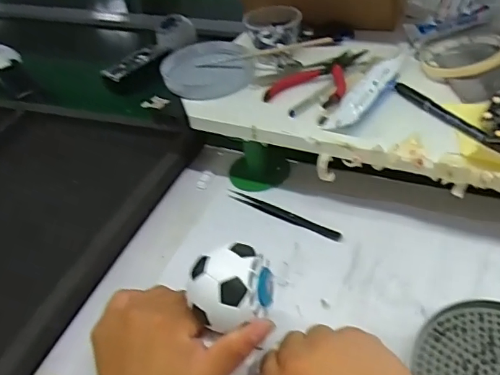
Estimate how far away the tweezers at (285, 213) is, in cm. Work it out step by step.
Edge pixels: (230, 192), (340, 238)
Actual span parallel to the image plane ≈ 12.1 cm
Apparent span = √((340 − 230)² + (238 − 192)²) = 119 px
Focal length ≈ 490 px
Distance from the camera = focal length × actual span ÷ apparent span = 490 × 12.1 ÷ 119 = 49.8 cm
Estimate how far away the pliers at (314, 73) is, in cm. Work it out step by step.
Edge pixels: (266, 90), (366, 53)
Actual span parallel to the image plane ≈ 11.2 cm
Apparent span = √((366 − 266)² + (90 − 53)²) = 107 px
Distance from the camera = focal length × actual span ÷ apparent span = 490 × 11.2 ÷ 107 = 51.3 cm
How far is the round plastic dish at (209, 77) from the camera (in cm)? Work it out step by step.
Edge pixels: (163, 82), (250, 59)
Actual span parallel to the image plane ≈ 10.2 cm
Apparent span = √((250 − 163)² + (82 − 59)²) = 90 px
Distance from the camera = focal length × actual span ÷ apparent span = 490 × 10.2 ÷ 90 = 55.5 cm
